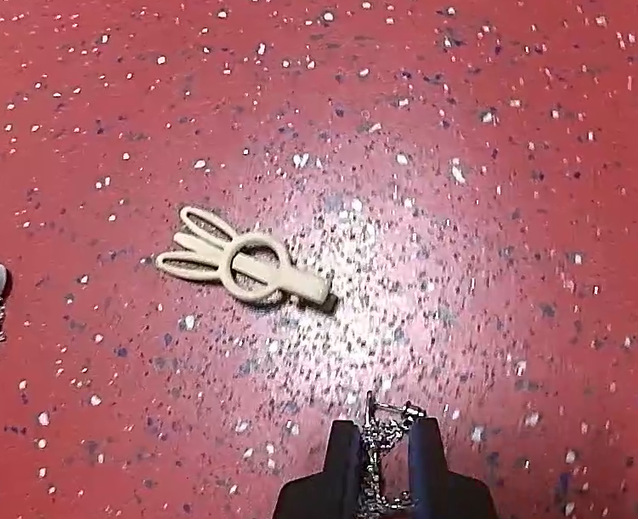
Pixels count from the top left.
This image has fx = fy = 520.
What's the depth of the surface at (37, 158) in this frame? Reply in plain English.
179mm.
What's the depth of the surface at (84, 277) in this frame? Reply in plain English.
157mm.
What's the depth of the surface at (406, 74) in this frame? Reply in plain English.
163mm.
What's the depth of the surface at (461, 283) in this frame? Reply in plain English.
137mm.
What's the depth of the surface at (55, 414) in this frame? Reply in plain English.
143mm.
